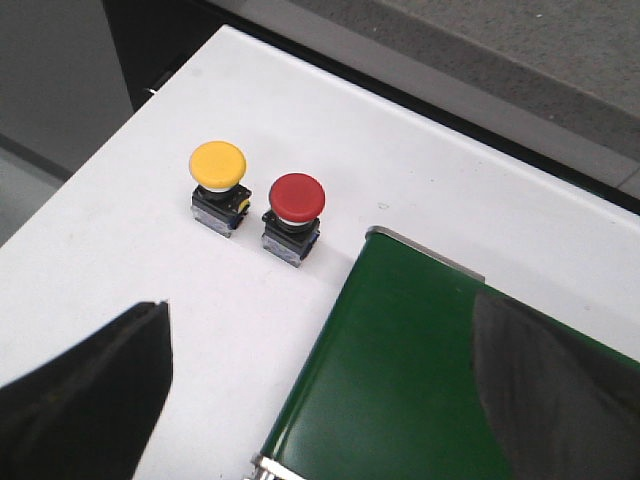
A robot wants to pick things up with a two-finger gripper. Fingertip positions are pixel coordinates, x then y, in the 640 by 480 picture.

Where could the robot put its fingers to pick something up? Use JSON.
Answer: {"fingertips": [[251, 211], [334, 225]]}

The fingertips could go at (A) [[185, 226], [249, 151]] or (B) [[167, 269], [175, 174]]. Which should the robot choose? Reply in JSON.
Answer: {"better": "A", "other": "slips"}

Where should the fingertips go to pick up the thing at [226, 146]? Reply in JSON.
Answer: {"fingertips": [[177, 189], [260, 184]]}

